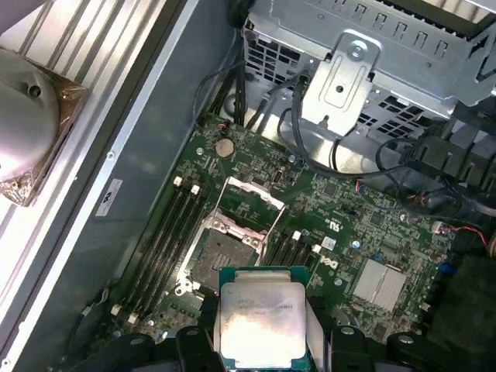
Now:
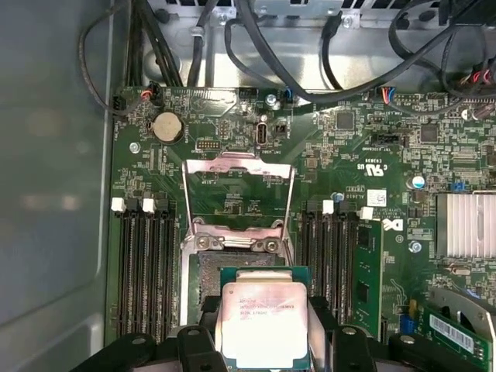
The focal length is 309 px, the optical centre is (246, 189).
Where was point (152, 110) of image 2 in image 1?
[219, 133]
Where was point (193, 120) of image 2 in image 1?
[241, 150]
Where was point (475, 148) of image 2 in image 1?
[399, 239]
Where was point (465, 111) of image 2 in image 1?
[403, 215]
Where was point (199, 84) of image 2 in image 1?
[253, 129]
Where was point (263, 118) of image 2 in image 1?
[282, 168]
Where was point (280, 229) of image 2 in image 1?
[264, 236]
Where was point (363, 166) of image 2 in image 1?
[329, 221]
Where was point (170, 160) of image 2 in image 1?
[217, 168]
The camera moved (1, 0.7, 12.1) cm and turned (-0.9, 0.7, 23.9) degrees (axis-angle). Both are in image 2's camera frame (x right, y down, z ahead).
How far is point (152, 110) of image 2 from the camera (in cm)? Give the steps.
Match in image 1: (219, 133)
Lens distortion: small
With the camera's turn undone = (219, 133) rotated by (0.9, -0.7, -23.9) degrees = (194, 145)
Shift in x = 194 - 152 = 42 px
Pixels from centre = 194 - 246 = -52 px
Depth = (focal length * move right - pixels from centre * move ahead) / shift = (309 * 1 - (-52) * 12.1) / 42 = (309 - (-629.2)) / 42 = 938.2 / 42 = 22.3 cm
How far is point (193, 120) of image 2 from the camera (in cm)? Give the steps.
Match in image 1: (241, 150)
Lens distortion: small
With the camera's turn undone = (241, 150) rotated by (0.9, -0.7, -23.9) degrees = (221, 151)
Shift in y = 151 - 120 = 31 px
Pixels from centre = 151 - 189 = -38 px
Depth = (focal length * move down - pixels from centre * move ahead) / shift = (309 * 0.7 - (-38) * 12.1) / 31 = (216.3 - (-459.8)) / 31 = 676.1 / 31 = 21.8 cm
